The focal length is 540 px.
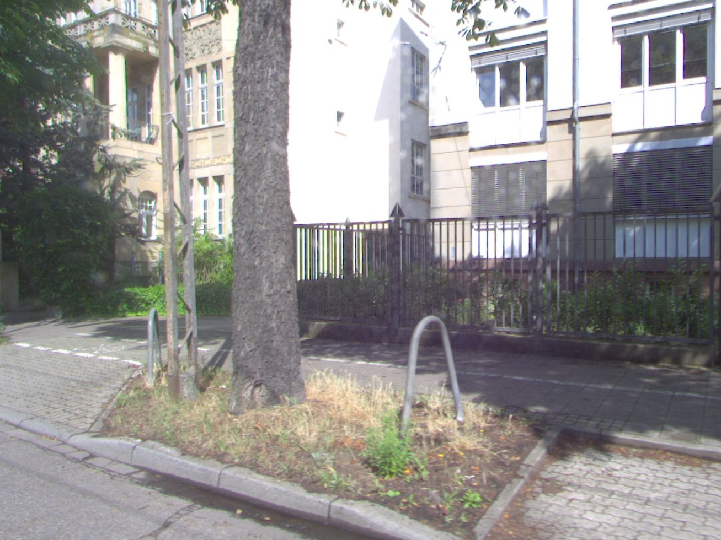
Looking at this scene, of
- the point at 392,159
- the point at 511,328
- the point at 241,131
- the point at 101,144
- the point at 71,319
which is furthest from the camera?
the point at 392,159

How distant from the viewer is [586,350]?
7.21m

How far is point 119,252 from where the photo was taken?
2080 centimetres

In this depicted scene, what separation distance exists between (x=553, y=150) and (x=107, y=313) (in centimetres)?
1224

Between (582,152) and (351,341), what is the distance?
7.62m

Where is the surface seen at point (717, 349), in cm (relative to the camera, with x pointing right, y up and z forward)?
(523, -113, 741)

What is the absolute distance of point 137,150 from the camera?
21.3 meters

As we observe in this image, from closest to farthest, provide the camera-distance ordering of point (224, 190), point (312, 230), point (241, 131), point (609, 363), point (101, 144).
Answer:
1. point (241, 131)
2. point (609, 363)
3. point (312, 230)
4. point (101, 144)
5. point (224, 190)

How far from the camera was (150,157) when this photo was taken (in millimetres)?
21742

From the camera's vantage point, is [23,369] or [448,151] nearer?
[23,369]

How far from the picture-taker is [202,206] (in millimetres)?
21248

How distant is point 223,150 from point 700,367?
17.5m

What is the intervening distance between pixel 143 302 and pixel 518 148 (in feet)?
35.5

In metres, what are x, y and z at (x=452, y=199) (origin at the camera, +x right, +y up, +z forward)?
(2.58, 1.91, 14.94)

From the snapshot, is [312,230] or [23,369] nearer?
[23,369]

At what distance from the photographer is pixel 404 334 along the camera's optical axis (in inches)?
352

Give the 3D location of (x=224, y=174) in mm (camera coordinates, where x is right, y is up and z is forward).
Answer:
(-4862, 3338, 20315)

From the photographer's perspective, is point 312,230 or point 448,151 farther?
point 448,151

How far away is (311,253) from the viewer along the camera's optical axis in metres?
10.2

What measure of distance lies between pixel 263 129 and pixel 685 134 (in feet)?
34.6

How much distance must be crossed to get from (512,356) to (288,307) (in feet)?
13.0

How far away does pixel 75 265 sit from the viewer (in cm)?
1454

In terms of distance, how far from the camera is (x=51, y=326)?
513 inches
